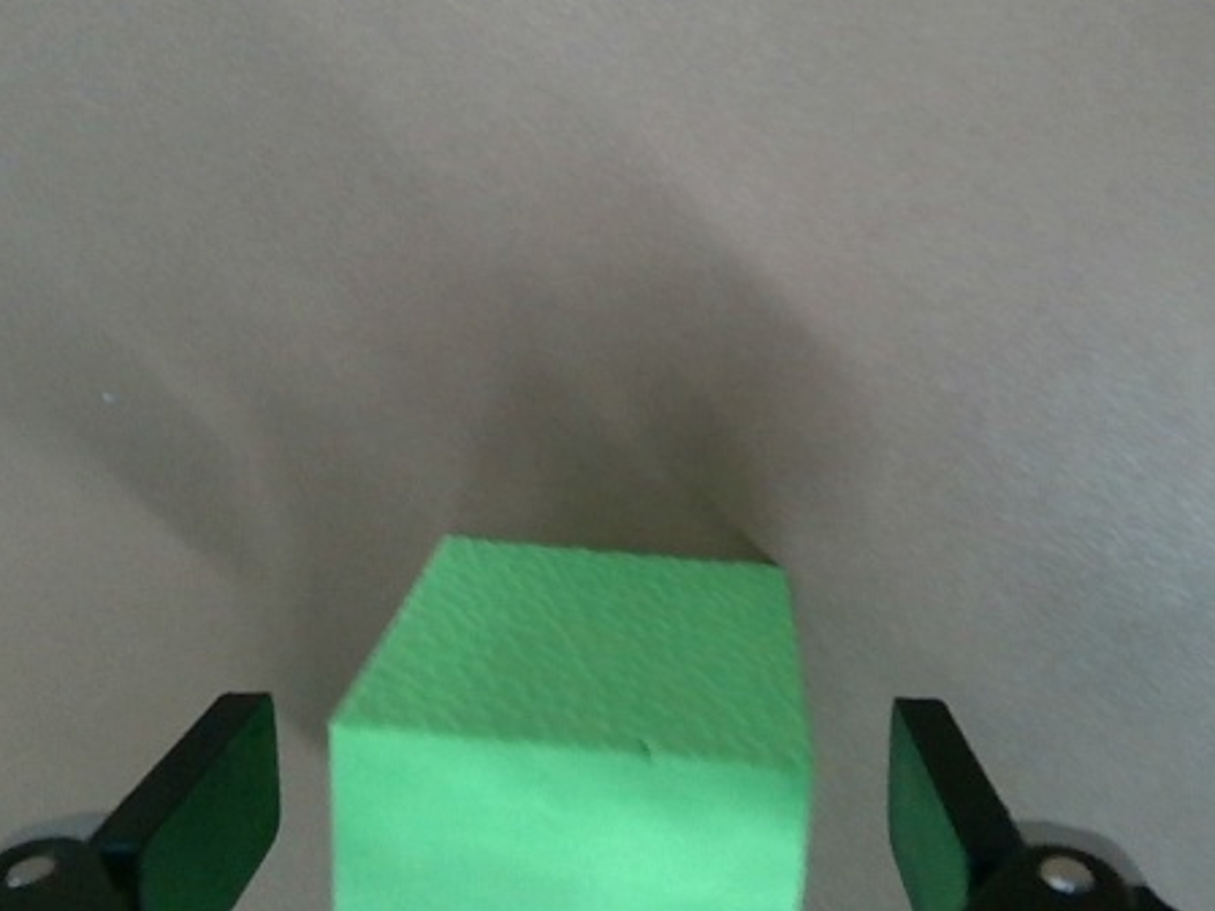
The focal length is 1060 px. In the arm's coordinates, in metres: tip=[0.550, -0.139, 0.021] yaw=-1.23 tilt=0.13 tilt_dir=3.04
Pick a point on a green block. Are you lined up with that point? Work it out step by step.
Green block: pixel (576, 787)
Going straight down, the gripper lands at: (582, 758)
Offset right in the image ≈ 0.003 m
Offset up in the image ≈ 0.017 m (measured parallel to the ground, though from here the point appears below the landing spot)
Image right, in the arm's axes = (cos(yaw), sin(yaw)) = (cos(-1.23), sin(-1.23)) = (0.334, -0.942)
Image up, in the arm's axes = (-sin(yaw), cos(yaw)) = (0.942, 0.334)
Move = offset right * image right + offset up * image up = 0.003 * (0.334, -0.942) + 0.017 * (0.942, 0.334) = (0.017, 0.003) m
Goal = tip + move = (0.550, -0.139) + (0.017, 0.003) = (0.567, -0.136) m
Distance to move = sqrt(0.017^2 + 0.003^2) = 0.017 m
Lined up (within 0.02 m)? 0.017 < 0.02, so yes
